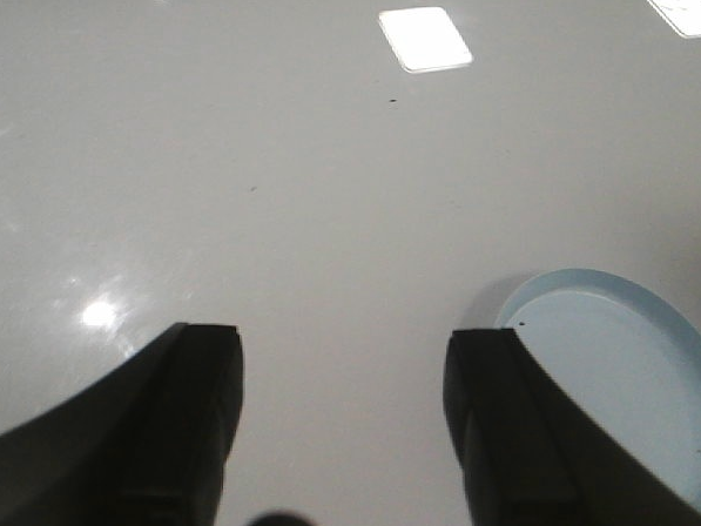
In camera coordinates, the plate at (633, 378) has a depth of 0.433 m.
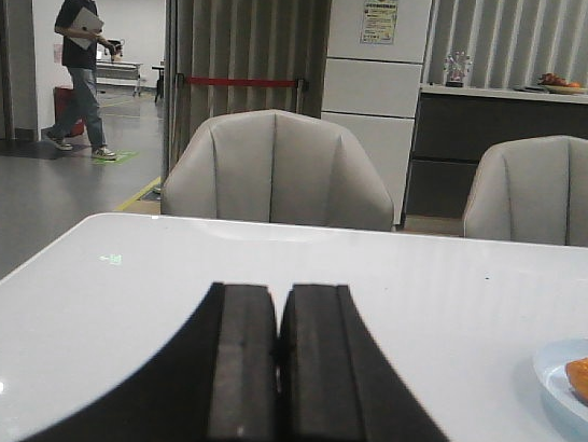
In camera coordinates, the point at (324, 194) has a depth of 1.164 m.
